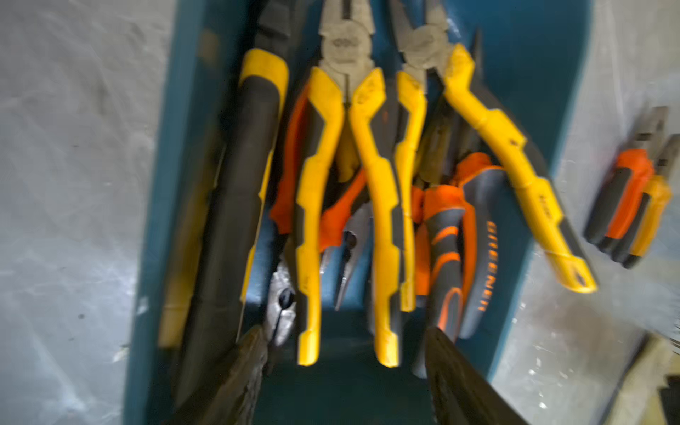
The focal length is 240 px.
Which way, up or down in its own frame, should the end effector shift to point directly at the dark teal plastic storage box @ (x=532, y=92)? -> up
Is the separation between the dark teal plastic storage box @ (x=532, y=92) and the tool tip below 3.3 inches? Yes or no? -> no
